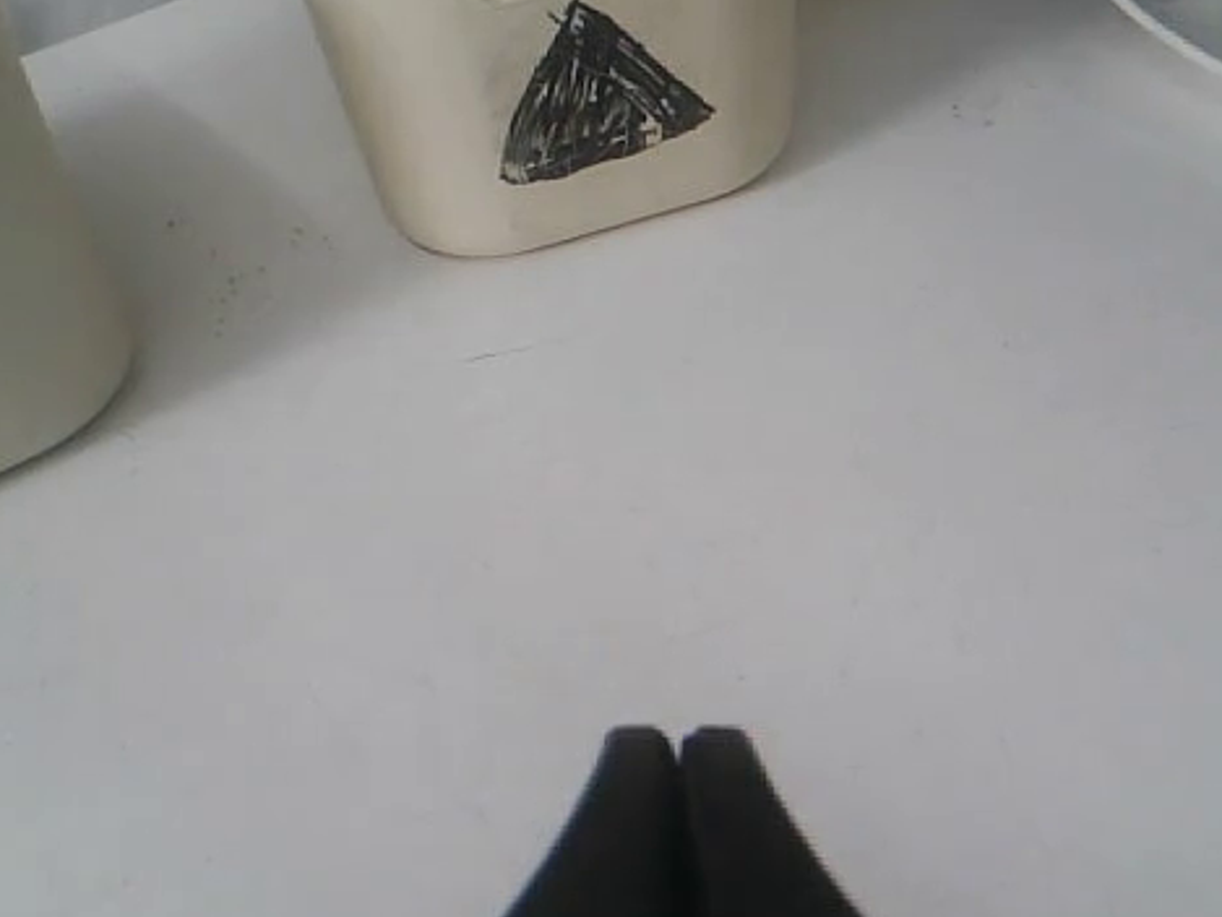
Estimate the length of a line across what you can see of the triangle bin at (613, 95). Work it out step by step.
Actual span ≈ 15.7 cm
Edge pixels: (340, 83), (793, 83)
Apparent span = 793 - 340 = 453 px
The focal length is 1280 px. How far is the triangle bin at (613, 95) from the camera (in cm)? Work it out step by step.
Depth = focal length · actual span / apparent span = 1280 · 15.7 / 453 = 44.4 cm
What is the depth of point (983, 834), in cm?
25.8
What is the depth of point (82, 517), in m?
0.377
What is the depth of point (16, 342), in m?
0.372
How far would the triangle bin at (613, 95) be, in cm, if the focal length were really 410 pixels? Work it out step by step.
Depth = focal length · actual span / apparent span = 410 · 15.7 / 453 = 14.2 cm
